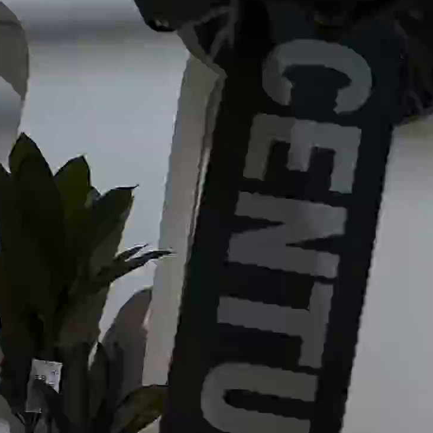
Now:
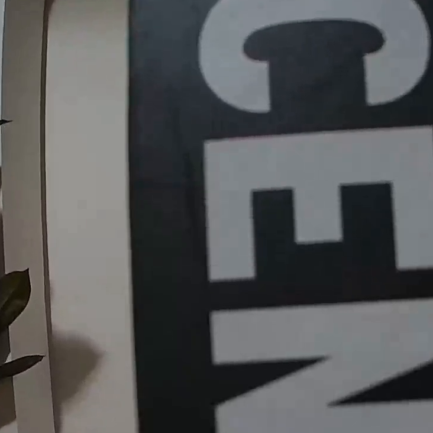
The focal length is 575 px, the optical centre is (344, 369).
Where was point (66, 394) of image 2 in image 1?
out of view
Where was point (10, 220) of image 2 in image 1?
[153, 339]
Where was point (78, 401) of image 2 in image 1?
out of view
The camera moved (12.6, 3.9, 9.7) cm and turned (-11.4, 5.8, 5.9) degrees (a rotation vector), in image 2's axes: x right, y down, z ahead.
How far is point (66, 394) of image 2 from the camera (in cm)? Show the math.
Same point in image 1: out of view, so can't triangulate
Estimated depth ≈ 155.7 cm
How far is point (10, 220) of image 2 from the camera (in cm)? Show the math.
Same point in image 1: (153, 339)
Lens distortion: too large to triangulate
Estimated depth ≈ 132.5 cm
